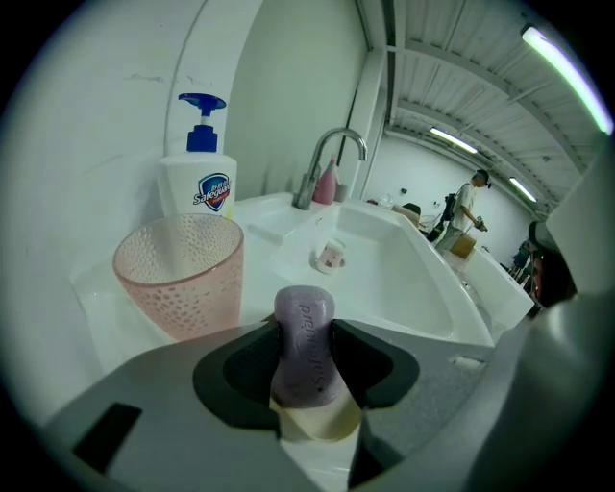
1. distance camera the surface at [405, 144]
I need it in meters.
3.084
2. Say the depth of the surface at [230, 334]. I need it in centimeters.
6.8
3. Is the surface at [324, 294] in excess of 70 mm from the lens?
Yes.
